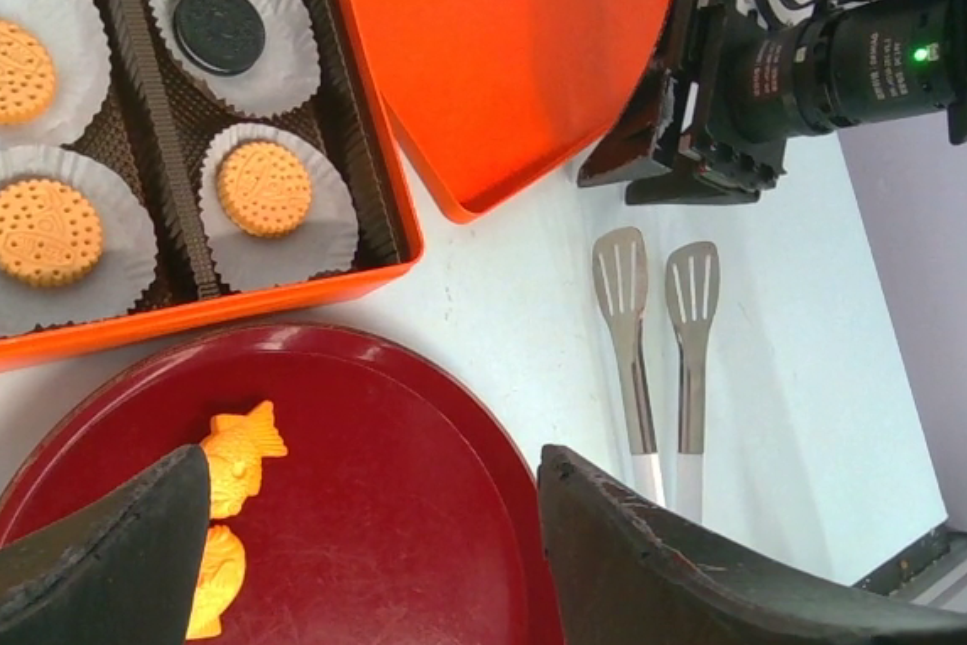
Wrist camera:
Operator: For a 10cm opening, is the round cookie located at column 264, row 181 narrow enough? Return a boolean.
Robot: true
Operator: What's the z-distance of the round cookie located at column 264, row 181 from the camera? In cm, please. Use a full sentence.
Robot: The range from the camera to the round cookie located at column 264, row 181 is 36.5cm.
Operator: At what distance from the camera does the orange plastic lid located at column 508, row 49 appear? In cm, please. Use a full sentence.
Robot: The distance from the camera to the orange plastic lid located at column 508, row 49 is 48.1cm.
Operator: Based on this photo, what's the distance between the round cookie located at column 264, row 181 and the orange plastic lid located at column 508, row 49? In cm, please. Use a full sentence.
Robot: The estimated distance from the orange plastic lid located at column 508, row 49 to the round cookie located at column 264, row 181 is 22.0cm.
